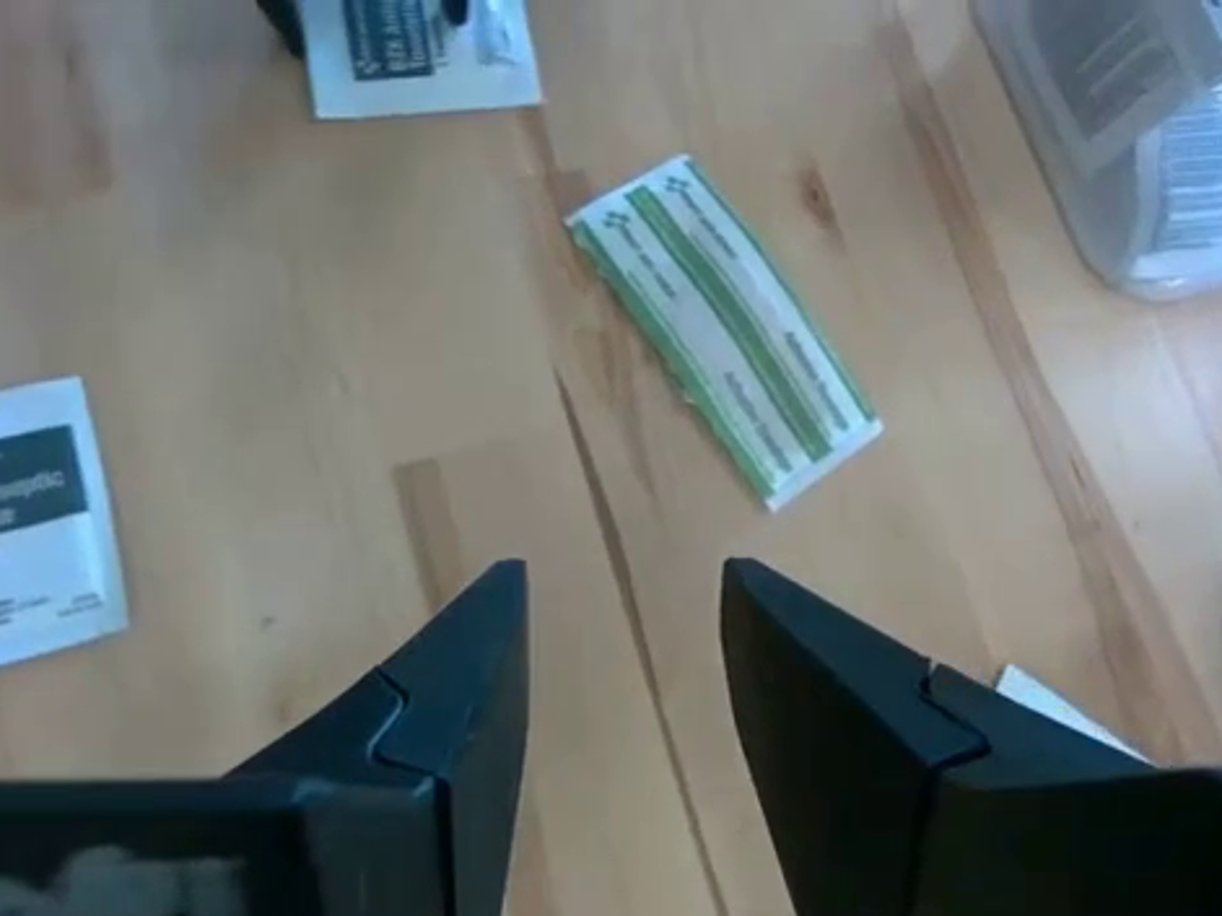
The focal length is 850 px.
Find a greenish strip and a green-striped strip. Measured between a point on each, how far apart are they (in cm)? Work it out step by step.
Greenish strip: pixel (686, 367), depth ≈ 20.9 cm
Green-striped strip: pixel (699, 268), depth ≈ 21.3 cm
Gap across the image ≈ 2.6 cm
Depth gap = 21.3 − 20.9 = 0.4 cm
Distance = √(gap across the image² + depth gap²) = √(2.6² + 0.4²) = 2.6 cm
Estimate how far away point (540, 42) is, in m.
0.221
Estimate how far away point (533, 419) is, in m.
0.201
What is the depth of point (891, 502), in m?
0.213
